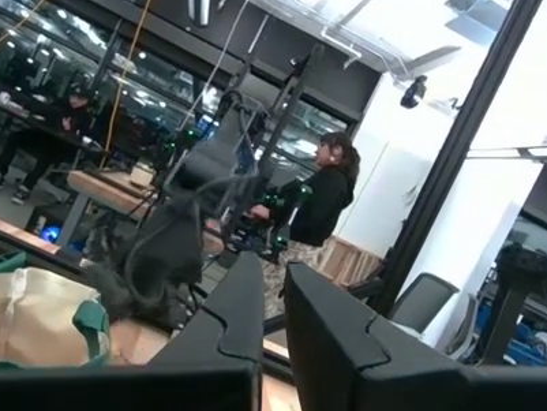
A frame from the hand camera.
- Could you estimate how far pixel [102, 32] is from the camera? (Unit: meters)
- 4.06 meters.
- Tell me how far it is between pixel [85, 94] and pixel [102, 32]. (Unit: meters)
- 0.63 meters.
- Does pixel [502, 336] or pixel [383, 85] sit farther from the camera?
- Pixel [383, 85].
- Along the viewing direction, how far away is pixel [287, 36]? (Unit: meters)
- 4.33 meters.
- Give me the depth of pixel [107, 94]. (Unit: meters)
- 4.06 meters.
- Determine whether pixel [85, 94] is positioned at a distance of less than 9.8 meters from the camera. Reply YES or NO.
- YES.
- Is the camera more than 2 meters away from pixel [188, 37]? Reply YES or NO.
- YES.
